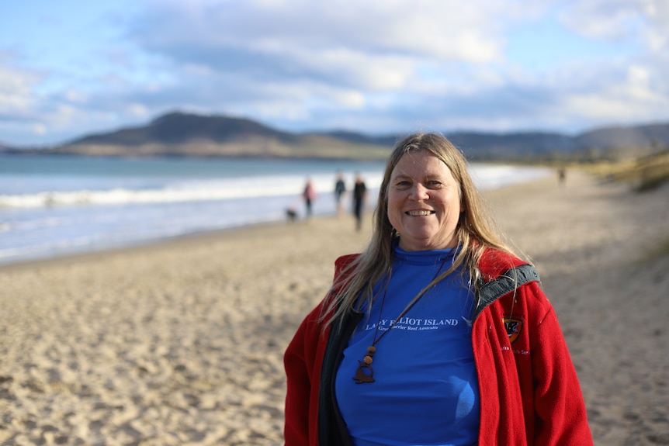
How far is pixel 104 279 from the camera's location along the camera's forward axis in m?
11.1

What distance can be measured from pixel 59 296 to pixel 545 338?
9.09m

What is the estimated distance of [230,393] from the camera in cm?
527

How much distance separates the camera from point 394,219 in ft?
7.50

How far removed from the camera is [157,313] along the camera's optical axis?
824 cm

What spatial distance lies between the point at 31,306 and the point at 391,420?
26.6ft

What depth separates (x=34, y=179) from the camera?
49.5 metres

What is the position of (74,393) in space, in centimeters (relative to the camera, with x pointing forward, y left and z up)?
(514, 218, -143)

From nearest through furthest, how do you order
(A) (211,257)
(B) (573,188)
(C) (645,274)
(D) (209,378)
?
(D) (209,378), (C) (645,274), (A) (211,257), (B) (573,188)

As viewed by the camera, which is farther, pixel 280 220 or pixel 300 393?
pixel 280 220

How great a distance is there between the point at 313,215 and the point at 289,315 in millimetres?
17647

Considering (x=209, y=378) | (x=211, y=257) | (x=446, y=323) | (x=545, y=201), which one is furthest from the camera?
(x=545, y=201)

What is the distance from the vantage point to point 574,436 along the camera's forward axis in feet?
6.41

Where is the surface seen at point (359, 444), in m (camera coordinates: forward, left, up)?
(2.13, -0.09, -0.77)

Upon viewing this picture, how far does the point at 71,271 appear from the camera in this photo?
12.1 m

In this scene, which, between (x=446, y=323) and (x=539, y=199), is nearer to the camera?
(x=446, y=323)

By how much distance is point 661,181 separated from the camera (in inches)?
1119

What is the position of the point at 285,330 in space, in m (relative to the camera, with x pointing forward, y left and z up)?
(7.27, 0.59, -1.28)

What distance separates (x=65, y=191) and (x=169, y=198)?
7.39m

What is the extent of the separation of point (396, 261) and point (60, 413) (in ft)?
11.6

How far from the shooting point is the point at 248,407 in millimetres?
4953

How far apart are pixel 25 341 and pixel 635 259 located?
9.02 meters
